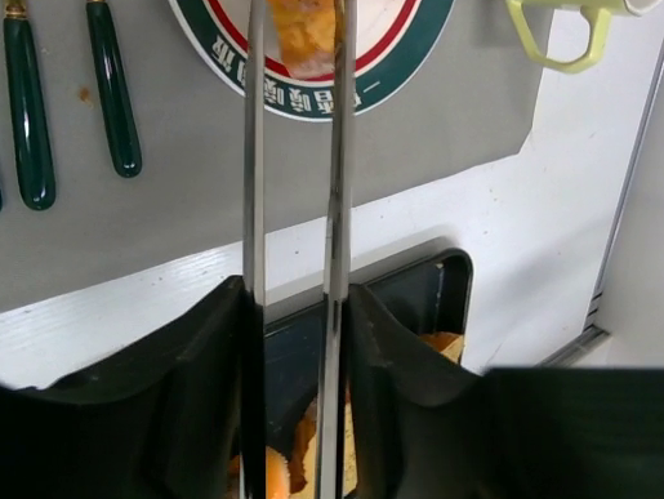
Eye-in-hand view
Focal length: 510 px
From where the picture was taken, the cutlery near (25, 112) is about 20.9 cm away.
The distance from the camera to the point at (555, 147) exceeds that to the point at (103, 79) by 29.0 cm.
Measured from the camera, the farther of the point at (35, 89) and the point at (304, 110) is the point at (304, 110).
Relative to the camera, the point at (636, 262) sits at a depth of 75.9 cm.
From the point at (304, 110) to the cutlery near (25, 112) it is 13.8 cm.
